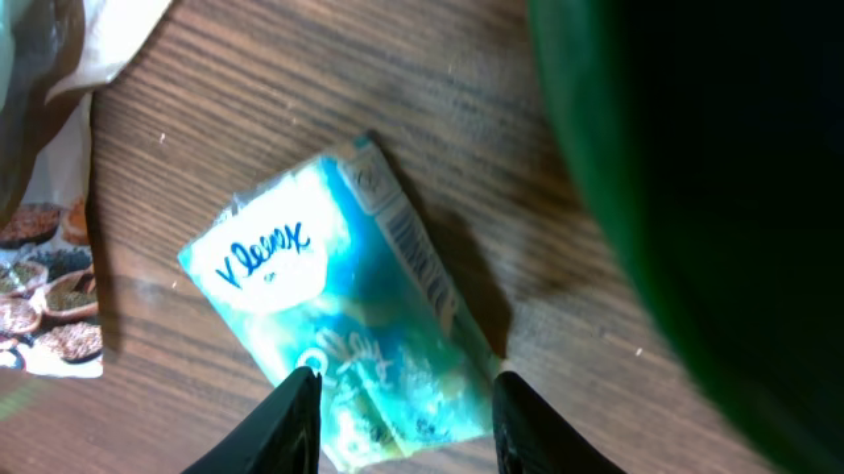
is the teal plastic Kleenex tissue pack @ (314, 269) left of the jaws

Yes.

